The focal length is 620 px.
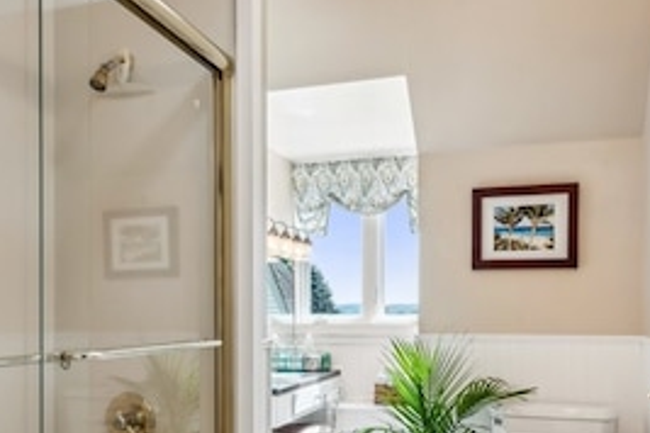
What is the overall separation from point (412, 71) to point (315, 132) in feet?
3.32

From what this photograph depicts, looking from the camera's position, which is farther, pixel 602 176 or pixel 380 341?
pixel 380 341

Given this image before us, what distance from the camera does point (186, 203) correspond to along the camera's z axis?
2.14 metres

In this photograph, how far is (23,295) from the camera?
198cm

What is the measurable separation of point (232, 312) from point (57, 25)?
1.02m

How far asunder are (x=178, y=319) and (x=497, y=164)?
5.29 feet

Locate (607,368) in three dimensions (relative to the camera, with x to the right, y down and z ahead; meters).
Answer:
(1.20, 0.65, 2.55)

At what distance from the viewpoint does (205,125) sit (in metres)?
2.16

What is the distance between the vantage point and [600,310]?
104 inches

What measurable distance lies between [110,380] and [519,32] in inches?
81.1

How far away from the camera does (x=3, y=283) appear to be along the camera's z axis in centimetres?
197

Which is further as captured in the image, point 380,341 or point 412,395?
point 380,341

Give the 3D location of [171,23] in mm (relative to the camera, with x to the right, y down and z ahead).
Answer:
(-457, -561, 1990)

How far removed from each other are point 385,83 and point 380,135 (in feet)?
2.57

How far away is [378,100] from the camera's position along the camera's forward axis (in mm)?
3195

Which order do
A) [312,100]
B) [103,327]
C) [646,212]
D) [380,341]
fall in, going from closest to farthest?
[103,327] → [646,212] → [312,100] → [380,341]

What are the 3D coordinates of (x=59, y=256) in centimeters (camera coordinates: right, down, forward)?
(-86, 14, 204)

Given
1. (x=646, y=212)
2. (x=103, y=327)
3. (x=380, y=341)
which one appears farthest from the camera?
(x=380, y=341)

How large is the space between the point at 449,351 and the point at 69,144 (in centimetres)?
177

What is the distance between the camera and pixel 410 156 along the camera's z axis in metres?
4.02

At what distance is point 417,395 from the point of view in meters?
2.34

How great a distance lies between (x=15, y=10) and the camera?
204 centimetres

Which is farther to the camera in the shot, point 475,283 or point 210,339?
point 475,283
